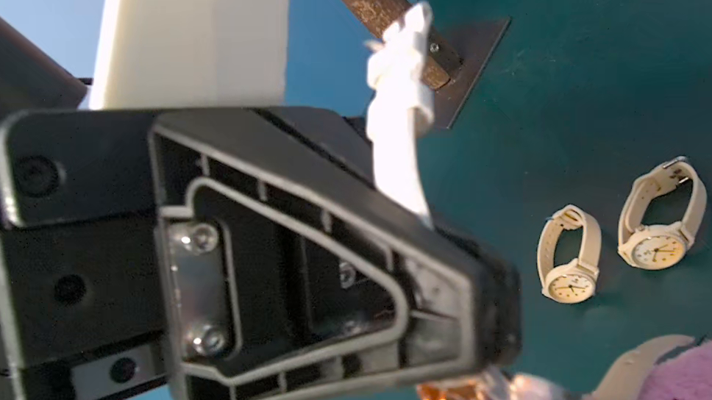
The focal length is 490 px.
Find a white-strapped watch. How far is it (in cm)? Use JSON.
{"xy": [569, 281], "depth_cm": 33.4}
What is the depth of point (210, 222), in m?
0.11
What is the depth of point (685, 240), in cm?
29.8
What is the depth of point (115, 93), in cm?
11.3
